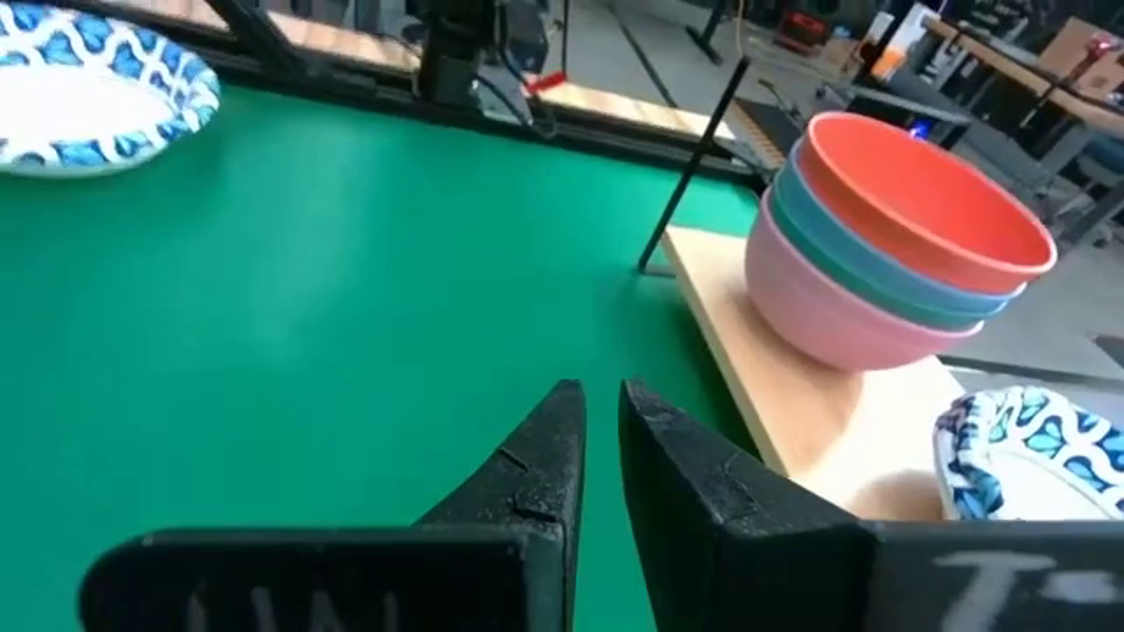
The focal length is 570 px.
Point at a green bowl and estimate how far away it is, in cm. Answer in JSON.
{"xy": [938, 318], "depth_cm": 29.3}
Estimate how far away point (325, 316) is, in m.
0.332
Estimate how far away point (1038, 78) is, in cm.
256.6
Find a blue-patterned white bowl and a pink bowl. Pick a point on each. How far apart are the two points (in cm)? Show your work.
Blue-patterned white bowl: at (108, 88), depth ≈ 41.2 cm
Pink bowl: at (829, 323), depth ≈ 32.1 cm
Offset in the image plane ≈ 51.4 cm
Depth offset = 41.2 − 32.1 = 9.1 cm
Distance = √(offset in the image plane² + depth offset²) = √(51.4² + 9.1²) = 52.2 cm
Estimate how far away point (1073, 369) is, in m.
2.392
